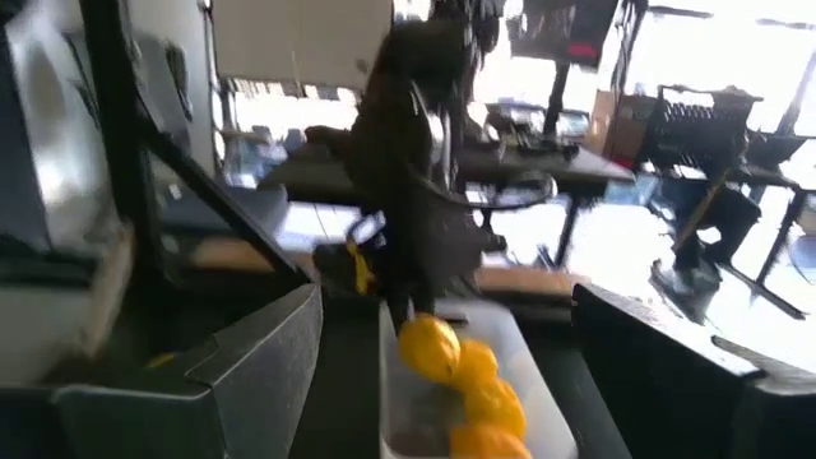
how far is the lemon at pixel [429, 342] away from the gripper tips
Roughly is fine. Answer: roughly 28 centimeters
